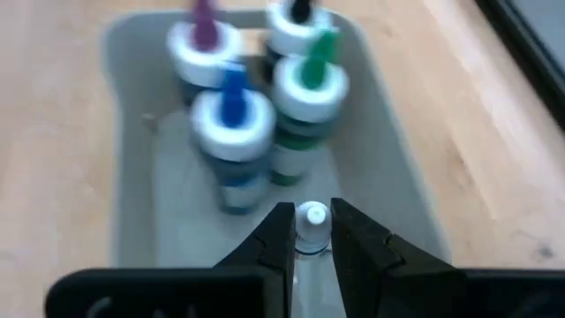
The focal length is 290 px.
**Camera-to-point at (187, 233) range? Answer in meters. Return JSON.**
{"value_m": 0.179}

**Camera-to-point at (335, 94) range? Answer in meters. Return JSON.**
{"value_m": 0.119}

**Camera-to-point at (373, 129) range? Answer in meters. Return JSON.**
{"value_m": 0.156}

**Camera-to-point at (214, 141) range? Answer in meters. Return JSON.**
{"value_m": 0.108}

**Camera-to-point at (183, 245) range? Answer in meters. Return JSON.**
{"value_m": 0.176}

